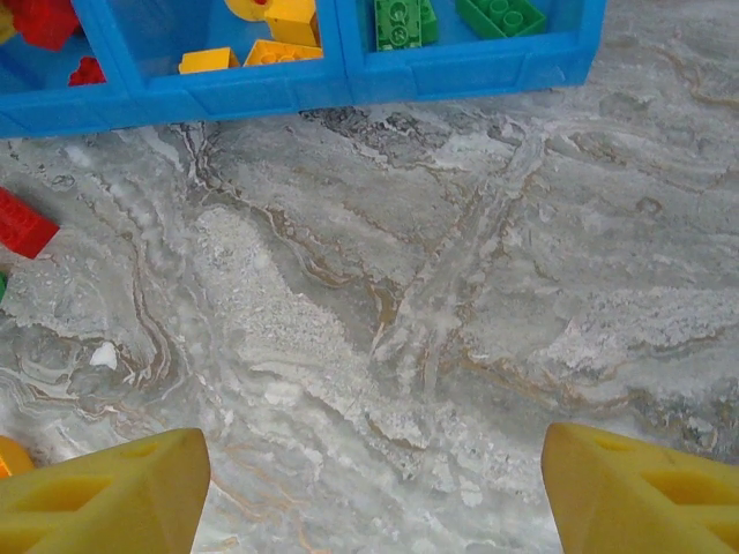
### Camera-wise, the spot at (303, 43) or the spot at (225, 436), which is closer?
the spot at (225, 436)

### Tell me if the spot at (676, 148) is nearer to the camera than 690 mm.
yes

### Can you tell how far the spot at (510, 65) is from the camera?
approximately 279 mm

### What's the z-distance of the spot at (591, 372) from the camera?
approximately 258 mm

